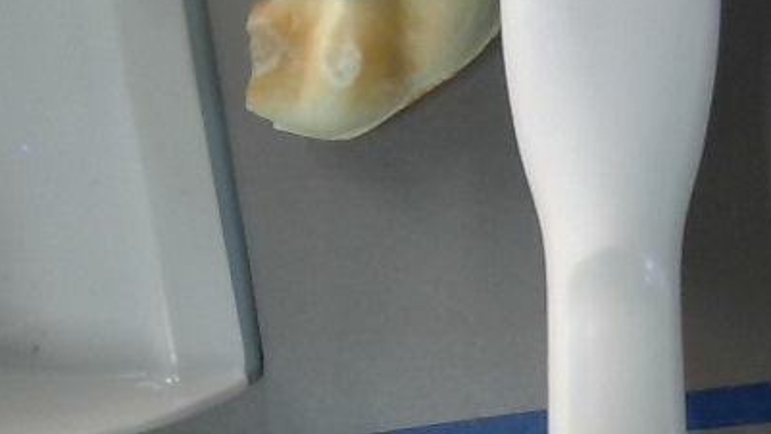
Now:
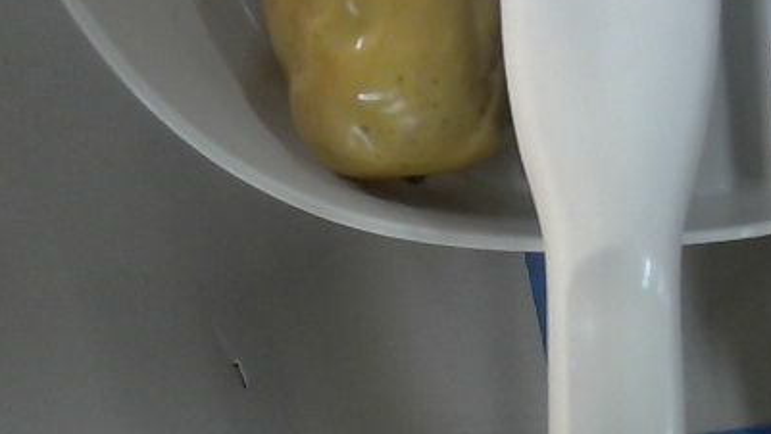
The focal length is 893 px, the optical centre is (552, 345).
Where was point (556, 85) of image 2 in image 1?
moved
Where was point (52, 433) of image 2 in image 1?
out of view
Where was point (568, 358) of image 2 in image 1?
moved
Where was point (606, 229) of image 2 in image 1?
moved
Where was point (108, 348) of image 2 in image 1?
out of view
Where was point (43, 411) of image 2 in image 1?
out of view
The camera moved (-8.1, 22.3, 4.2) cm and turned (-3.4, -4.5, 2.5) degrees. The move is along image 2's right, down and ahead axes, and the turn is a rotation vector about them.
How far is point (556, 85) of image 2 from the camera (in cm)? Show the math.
Same point in image 1: it moved, so can't triangulate
Depth ≈ 14.7 cm
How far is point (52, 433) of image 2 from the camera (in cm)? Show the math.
Same point in image 1: out of view, so can't triangulate
Depth ≈ 29.0 cm
